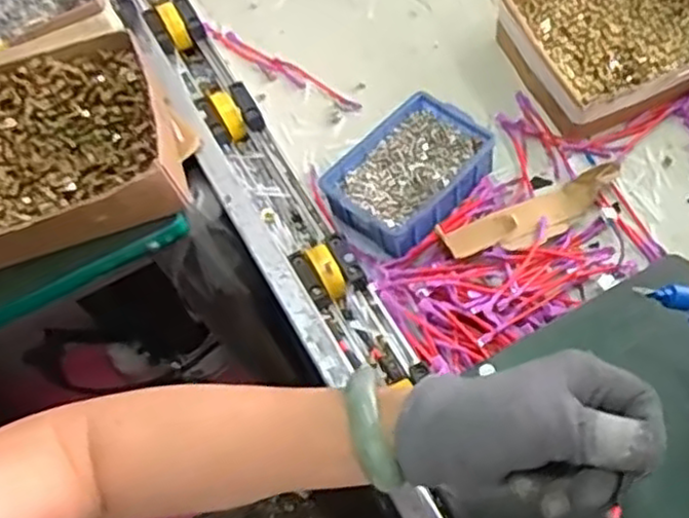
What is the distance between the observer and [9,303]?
627mm

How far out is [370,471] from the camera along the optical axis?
1.278 feet

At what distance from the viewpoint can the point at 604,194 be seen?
2.186ft

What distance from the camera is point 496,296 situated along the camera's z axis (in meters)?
0.620

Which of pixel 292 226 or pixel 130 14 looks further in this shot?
pixel 130 14

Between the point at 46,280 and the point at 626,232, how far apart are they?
0.496 meters

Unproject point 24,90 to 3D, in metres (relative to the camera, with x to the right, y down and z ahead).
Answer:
(-0.263, -0.137, 0.688)

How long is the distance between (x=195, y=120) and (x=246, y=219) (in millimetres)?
132

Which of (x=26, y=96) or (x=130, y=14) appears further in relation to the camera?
(x=130, y=14)

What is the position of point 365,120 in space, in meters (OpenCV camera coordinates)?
(0.025, -0.140, 0.781)

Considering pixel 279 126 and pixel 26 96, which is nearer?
pixel 26 96

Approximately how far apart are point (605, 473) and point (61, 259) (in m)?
0.478

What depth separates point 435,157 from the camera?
27.37 inches

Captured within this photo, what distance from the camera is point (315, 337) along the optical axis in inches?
22.19

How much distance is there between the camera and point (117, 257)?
64.1 centimetres

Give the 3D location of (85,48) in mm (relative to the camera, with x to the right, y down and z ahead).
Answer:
(-216, -177, 698)

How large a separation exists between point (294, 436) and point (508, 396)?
12.0 centimetres

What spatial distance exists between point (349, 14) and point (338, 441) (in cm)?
61.2

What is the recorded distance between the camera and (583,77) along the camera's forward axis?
2.363 feet

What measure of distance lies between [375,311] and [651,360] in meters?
0.230

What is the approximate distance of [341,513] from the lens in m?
1.186
